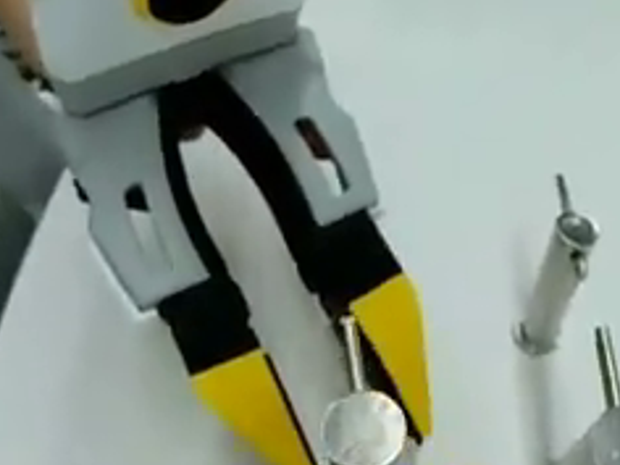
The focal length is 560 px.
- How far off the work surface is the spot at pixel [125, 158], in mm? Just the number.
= 86
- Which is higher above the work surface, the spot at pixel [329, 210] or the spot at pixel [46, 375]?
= spot at pixel [329, 210]
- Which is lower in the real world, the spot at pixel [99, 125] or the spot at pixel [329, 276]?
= spot at pixel [329, 276]
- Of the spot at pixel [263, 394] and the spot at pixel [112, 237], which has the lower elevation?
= spot at pixel [263, 394]
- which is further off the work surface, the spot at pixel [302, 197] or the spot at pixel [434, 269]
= spot at pixel [302, 197]
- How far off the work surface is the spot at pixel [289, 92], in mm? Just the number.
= 83
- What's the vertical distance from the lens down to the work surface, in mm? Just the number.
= 181
